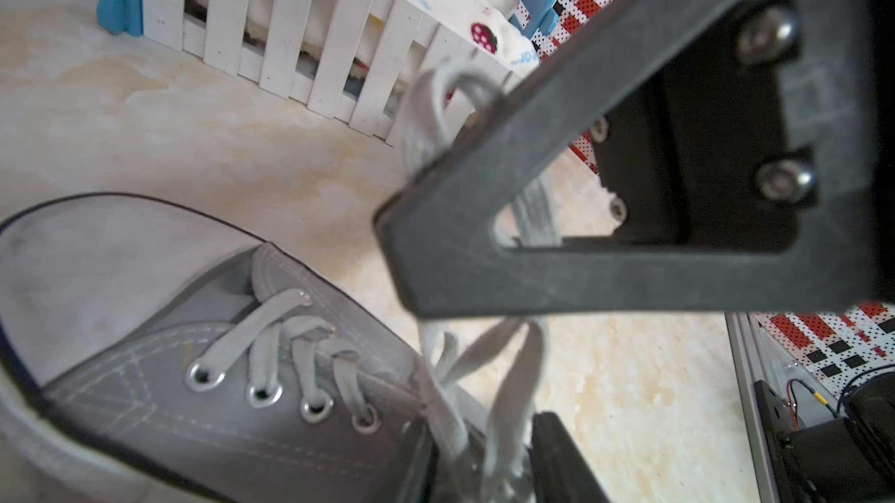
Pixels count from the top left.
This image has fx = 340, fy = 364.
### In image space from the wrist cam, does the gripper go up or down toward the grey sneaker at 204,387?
up

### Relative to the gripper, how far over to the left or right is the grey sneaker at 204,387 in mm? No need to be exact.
left: 79 millimeters

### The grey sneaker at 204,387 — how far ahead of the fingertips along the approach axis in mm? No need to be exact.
6 millimeters

